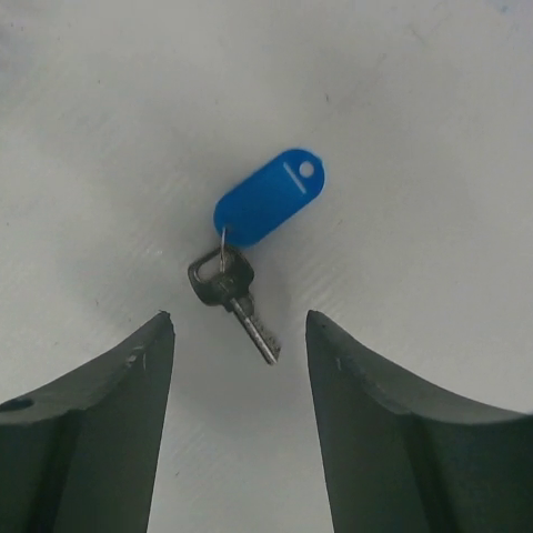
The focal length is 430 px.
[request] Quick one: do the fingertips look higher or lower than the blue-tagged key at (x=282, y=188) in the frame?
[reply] Lower.
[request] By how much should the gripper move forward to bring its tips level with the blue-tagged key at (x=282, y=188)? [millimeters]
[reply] About 49 mm.
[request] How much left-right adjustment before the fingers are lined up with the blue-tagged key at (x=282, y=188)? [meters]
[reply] 0.016 m to the right.
